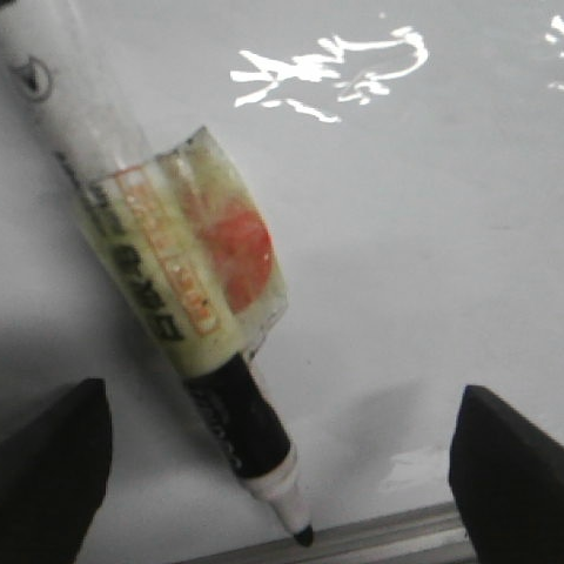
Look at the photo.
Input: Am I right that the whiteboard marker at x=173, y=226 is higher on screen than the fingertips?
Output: yes
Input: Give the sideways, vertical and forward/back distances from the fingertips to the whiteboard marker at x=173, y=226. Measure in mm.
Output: left 19 millimetres, up 41 millimetres and forward 1 millimetre
